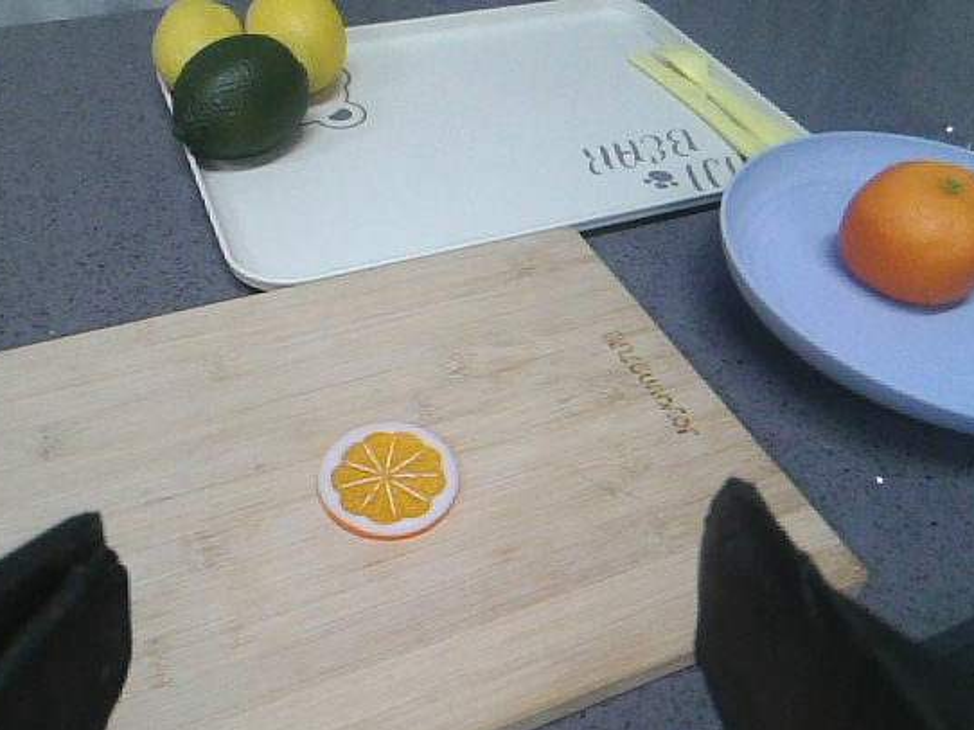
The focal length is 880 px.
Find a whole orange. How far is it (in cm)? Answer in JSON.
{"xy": [924, 232], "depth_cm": 42.4}
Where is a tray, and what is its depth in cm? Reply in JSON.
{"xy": [493, 124], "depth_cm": 57.6}
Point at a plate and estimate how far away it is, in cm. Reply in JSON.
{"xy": [931, 364], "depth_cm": 43.2}
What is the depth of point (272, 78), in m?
0.500
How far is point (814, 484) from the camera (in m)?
0.384
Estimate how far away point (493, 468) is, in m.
0.364
